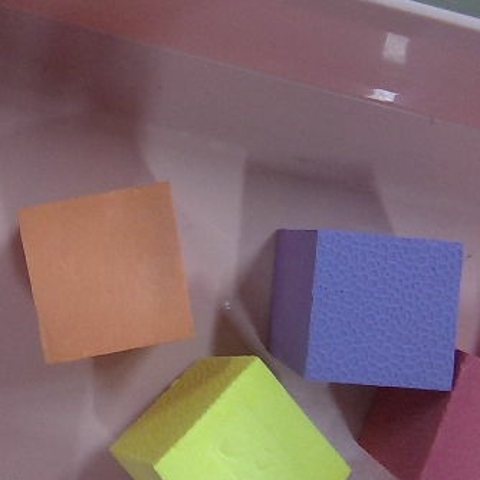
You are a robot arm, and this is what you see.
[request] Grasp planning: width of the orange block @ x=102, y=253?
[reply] 6.0 cm
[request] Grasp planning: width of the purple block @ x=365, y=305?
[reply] 8.0 cm
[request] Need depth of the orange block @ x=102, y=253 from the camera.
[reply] 26.2 cm
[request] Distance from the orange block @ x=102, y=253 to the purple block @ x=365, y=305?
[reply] 10.7 cm
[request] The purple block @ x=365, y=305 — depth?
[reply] 26.7 cm
